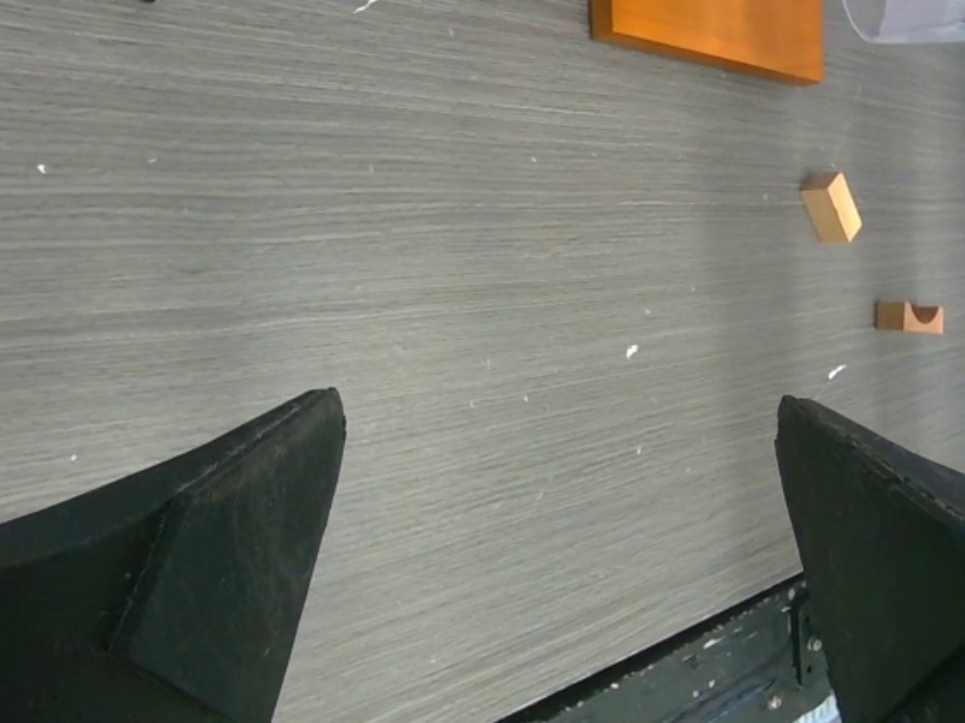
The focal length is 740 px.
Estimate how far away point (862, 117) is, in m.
0.626
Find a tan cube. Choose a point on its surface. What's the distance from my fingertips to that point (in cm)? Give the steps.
Where the fingertips would meet: pixel (553, 404), depth ≈ 14.9 cm
Tan cube: pixel (835, 217), depth ≈ 56.2 cm
Forward = object depth - fingertip depth = 56.2 - 14.9 = 41.3 cm
Right of the fingertips ≈ 20.5 cm
Down from the fingertips ≈ -9.1 cm
Total distance = √(forward² + right² + down²) = √(41.3² + 20.5² + (-9.1)²) = 47.0 cm
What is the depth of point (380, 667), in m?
0.355
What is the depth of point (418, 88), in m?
0.363
